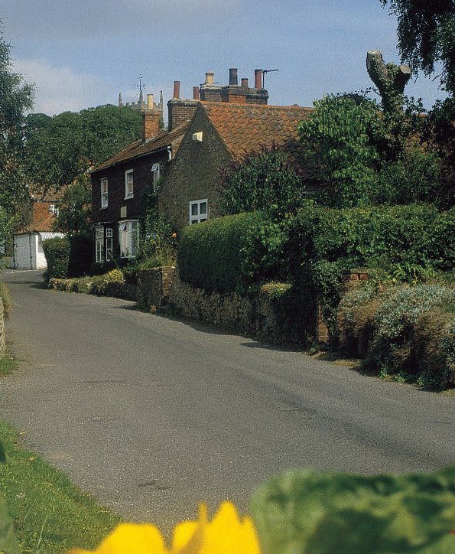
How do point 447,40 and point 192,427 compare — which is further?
point 447,40

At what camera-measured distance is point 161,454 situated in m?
9.20

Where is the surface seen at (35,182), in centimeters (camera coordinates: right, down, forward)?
(-1337, -660, 6843)

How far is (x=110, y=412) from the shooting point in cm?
1158

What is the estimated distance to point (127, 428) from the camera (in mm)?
10571

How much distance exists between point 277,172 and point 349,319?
33.7 ft

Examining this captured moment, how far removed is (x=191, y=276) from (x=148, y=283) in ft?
15.4

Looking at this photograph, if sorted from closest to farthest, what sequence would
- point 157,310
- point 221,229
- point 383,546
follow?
point 383,546, point 221,229, point 157,310

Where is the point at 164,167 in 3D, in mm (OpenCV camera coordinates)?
(-2573, -4416, 40045)

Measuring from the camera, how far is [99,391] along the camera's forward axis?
1325 centimetres

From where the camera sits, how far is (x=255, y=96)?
4892 cm

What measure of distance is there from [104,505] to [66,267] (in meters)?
43.7

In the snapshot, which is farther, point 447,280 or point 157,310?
point 157,310

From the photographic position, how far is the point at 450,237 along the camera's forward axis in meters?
18.0

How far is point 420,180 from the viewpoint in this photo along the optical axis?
23.6 meters

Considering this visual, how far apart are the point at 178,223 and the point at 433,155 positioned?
13.6m

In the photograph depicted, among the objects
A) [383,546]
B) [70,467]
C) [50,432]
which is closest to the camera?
[383,546]

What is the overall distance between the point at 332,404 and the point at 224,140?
21228 mm

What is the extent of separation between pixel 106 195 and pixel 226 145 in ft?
56.4

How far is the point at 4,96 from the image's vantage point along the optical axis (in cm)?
4217

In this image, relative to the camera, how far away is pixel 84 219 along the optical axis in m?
53.6

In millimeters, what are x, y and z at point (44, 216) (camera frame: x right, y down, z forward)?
(-14418, -4754, 77509)

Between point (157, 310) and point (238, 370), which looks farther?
point (157, 310)
